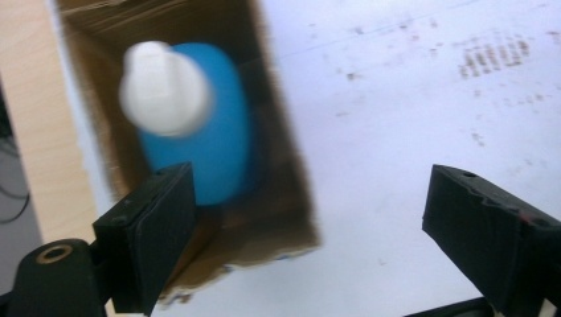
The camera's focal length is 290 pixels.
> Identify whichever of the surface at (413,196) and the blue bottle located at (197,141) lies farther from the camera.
surface at (413,196)
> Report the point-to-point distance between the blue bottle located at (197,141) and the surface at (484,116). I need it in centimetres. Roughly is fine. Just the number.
30
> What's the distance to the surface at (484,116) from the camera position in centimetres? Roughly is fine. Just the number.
30
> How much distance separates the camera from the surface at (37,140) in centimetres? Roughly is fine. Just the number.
34
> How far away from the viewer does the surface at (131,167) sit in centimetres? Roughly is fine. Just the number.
17
